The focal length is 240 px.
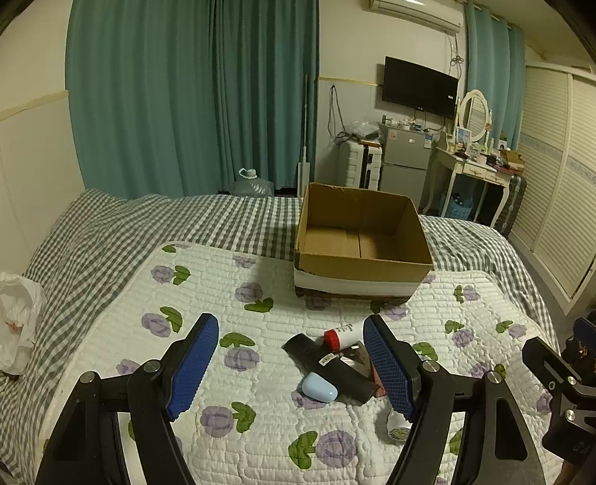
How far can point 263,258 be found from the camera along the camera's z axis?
47.2 cm

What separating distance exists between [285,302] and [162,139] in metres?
1.341

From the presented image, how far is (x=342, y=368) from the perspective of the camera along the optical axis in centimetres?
29.0

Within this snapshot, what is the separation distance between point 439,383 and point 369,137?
1.890 meters

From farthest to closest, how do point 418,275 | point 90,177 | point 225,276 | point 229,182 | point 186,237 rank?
point 229,182
point 90,177
point 186,237
point 225,276
point 418,275

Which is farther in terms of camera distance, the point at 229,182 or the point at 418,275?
the point at 229,182

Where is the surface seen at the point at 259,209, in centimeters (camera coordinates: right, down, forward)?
(-9.9, -8.3, 60.9)

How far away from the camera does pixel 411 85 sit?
162.7cm

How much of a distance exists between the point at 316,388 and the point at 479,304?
38.1 centimetres

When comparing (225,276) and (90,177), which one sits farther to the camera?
(90,177)

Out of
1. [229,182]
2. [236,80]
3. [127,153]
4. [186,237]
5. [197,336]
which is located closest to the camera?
[197,336]

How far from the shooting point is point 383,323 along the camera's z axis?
105 millimetres

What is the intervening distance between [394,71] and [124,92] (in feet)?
6.523

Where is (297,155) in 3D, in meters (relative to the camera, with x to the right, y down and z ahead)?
(0.000, -0.829, 2.219)

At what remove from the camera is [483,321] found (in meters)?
0.346

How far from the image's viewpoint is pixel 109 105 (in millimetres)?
734

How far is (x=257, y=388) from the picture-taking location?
0.279 meters

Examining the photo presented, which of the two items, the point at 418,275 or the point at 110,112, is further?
the point at 110,112

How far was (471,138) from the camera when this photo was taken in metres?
1.727

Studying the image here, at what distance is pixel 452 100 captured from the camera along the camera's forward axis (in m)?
1.620

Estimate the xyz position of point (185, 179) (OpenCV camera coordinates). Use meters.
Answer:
(-0.805, -0.466, 1.583)

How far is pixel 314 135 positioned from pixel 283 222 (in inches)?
70.47

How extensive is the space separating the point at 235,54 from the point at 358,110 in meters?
1.234
